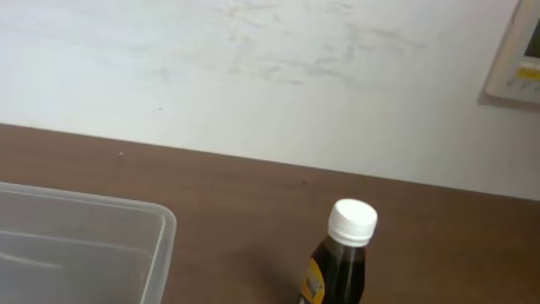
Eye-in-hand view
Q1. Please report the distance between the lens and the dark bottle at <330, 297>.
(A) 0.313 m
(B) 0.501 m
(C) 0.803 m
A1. A

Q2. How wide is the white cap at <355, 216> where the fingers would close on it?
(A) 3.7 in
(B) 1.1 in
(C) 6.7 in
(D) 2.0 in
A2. B

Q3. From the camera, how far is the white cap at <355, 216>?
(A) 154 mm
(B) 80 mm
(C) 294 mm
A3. C

